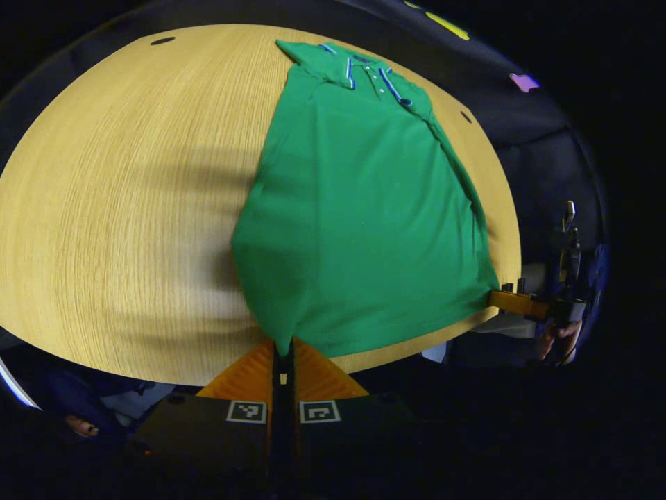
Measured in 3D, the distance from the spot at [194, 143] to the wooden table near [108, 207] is ten centimetres.
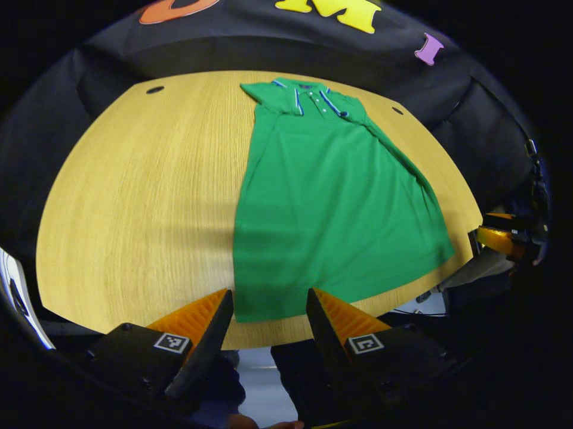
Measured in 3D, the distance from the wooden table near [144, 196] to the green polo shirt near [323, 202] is twenty-three centimetres.
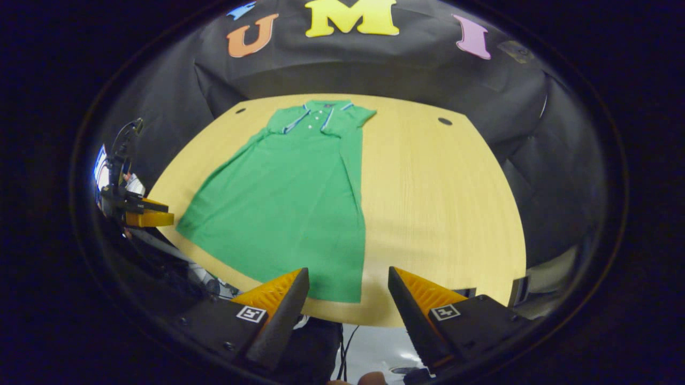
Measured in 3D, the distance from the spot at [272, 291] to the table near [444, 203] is twenty-nine centimetres.
